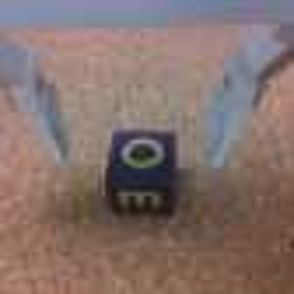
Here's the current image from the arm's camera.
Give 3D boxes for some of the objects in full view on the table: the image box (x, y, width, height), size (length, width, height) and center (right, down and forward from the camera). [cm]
purple letter cube: [105, 130, 70, 84]; [3.5, 3.4, 3.6]; [-0.2, 1.6, 20.5] cm

